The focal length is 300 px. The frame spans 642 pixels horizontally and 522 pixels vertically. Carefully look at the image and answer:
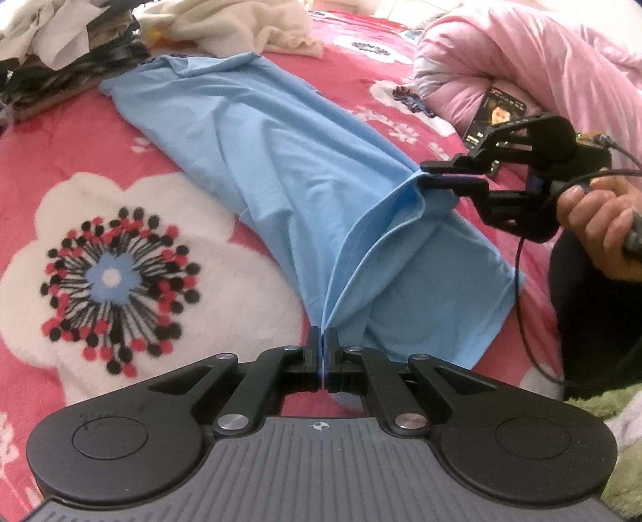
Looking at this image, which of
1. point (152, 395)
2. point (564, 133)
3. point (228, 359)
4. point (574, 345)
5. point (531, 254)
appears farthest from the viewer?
point (531, 254)

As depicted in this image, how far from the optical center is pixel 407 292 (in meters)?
0.219

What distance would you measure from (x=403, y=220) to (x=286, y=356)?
0.158 metres

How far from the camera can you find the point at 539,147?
18.8 centimetres

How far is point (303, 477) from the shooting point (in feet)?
0.147

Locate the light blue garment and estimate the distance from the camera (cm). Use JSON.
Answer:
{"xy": [280, 160], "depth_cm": 24.9}

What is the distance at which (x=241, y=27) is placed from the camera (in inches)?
14.99

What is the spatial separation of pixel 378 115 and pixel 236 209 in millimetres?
282

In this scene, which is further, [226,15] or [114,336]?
[226,15]

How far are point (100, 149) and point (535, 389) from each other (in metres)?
0.468

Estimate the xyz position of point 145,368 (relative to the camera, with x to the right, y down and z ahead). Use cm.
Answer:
(-10.4, 6.0, 14.3)

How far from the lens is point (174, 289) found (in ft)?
0.574

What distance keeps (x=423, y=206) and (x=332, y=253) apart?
8.6cm

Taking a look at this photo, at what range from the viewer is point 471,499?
3.6 centimetres

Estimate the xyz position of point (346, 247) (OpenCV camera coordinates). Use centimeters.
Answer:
(1.4, -1.2, 20.0)

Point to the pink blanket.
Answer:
(60,152)

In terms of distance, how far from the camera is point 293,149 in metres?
0.262

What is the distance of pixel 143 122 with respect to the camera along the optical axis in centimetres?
23.6

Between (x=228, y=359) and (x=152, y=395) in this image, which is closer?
(x=152, y=395)
